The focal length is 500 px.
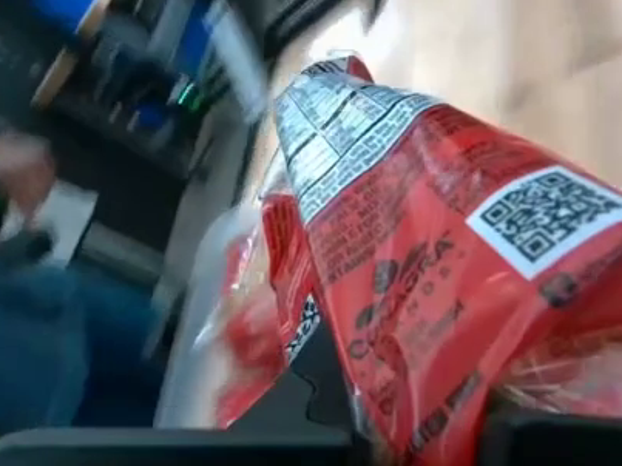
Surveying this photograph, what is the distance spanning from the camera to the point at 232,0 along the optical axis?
649mm

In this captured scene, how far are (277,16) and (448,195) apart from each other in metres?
0.70

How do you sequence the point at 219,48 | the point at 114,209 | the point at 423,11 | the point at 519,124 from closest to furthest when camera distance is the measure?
the point at 519,124 → the point at 423,11 → the point at 219,48 → the point at 114,209

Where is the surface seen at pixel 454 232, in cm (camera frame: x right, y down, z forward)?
(2.0, 0.0, 7.1)

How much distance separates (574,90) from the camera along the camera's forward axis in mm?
310

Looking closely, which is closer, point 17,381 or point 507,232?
point 507,232

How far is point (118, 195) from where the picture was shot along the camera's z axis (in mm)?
2879

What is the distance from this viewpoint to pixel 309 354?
8.0cm

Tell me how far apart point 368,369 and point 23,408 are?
0.84 metres

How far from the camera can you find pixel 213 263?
45.0 cm

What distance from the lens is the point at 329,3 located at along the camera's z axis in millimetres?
637

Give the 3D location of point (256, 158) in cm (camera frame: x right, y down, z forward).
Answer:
(-6.6, -9.1, 61.3)

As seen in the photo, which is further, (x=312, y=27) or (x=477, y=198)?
(x=312, y=27)

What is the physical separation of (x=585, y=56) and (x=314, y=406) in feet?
1.08

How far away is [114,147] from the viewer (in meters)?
2.88

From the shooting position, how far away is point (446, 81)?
0.41 meters

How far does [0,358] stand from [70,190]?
85.87 inches

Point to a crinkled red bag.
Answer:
(471, 272)
